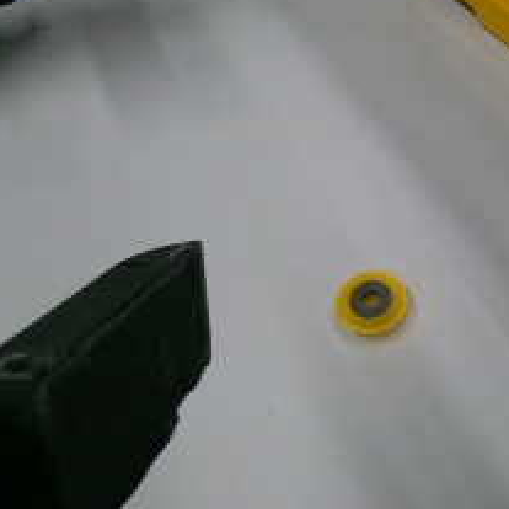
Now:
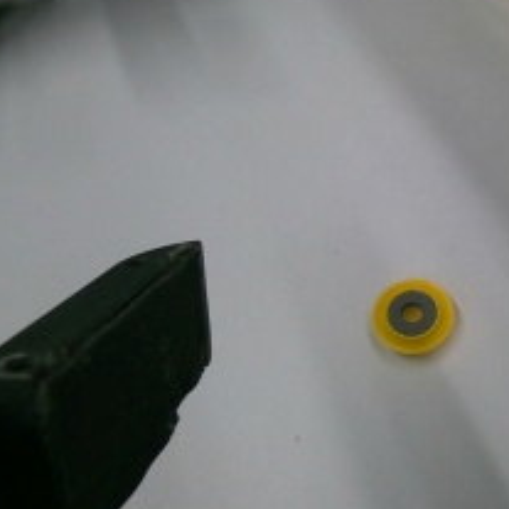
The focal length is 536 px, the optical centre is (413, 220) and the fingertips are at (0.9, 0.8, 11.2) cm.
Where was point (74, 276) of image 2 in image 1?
[64, 279]
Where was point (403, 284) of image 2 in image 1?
[363, 275]
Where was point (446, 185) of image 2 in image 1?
[400, 190]
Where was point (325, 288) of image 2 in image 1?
[293, 281]
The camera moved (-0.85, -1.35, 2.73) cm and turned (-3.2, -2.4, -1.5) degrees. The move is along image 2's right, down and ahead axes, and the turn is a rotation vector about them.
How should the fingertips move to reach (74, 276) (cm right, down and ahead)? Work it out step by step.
Match in image 1: (64, 279)
Lens distortion: small
With the camera's turn undone = (64, 279) rotated by (3.2, 2.4, 1.5) degrees = (95, 239)
Disparity in y = 239 - 276 = -37 px
Pixels from centre = 239 - 220 = 19 px
Depth = (focal length · move down - pixels from centre · move ahead) / disparity = (536 · (-1.35) - 19 · 2.73) / (-37) = (-723.6 - 51.87) / (-37) = -775.47 / (-37) = 21.0 cm
Right of the camera = (x - centre x) · depth / focal length = (74 - 413) · 21.0 / 536 = -13.3 cm
Down from the camera = (y - centre y) · depth / focal length = (276 - 220) · 21.0 / 536 = 2.2 cm
From the fingertips = (right, down, depth) - fingertips = (-13.3, 2.2, 21.0) - (0.9, 0.8, 11.2) = (-14.2, 1.4, 9.8) cm
Between the fingers? no
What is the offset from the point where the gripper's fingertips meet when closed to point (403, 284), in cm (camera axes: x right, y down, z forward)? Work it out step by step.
Match in image 1: (363, 275)
Lens distortion: small
With the camera's turn undone = (363, 275) rotated by (3.2, 2.4, 1.5) degrees = (385, 244)
Disparity in y = 244 - 284 = -40 px
Pixels from centre = 244 - 220 = 24 px
Depth = (focal length · move down - pixels from centre · move ahead) / disparity = (536 · (-1.35) - 24 · 2.73) / (-40) = (-723.6 - 65.52) / (-40) = -789.12 / (-40) = 19.7 cm
Right of the camera = (x - centre x) · depth / focal length = (403 - 413) · 19.7 / 536 = -0.4 cm
Down from the camera = (y - centre y) · depth / focal length = (284 - 220) · 19.7 / 536 = 2.4 cm
From the fingertips = (right, down, depth) - fingertips = (-0.4, 2.4, 19.7) - (0.9, 0.8, 11.2) = (-1.3, 1.6, 8.5) cm
Between the fingers? no
